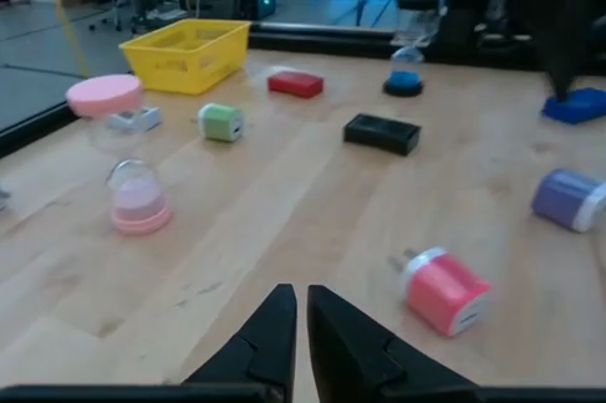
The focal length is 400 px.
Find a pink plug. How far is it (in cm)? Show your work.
Position in the image: (444, 291)
Edges: (406, 264), (477, 317)
Span in the image = sqrt((477 - 406)^2 + (317 - 264)^2) = 89 px
Actual span ≈ 4.2 cm
Distance = focal length * actual span / span in the image = 400 * 4.2 / 89 = 18.9 cm
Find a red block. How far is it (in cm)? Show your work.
Position in the image: (303, 85)
Edges: (269, 77), (321, 89)
Span in the image = sqrt((321 - 269)^2 + (89 - 77)^2) = 53 px
Actual span ≈ 6.5 cm
Distance = focal length * actual span / span in the image = 400 * 6.5 / 53 = 49.1 cm
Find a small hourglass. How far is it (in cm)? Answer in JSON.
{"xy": [103, 98], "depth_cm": 22.6}
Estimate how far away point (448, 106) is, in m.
0.428
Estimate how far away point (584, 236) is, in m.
0.256
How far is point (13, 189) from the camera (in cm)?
34.6
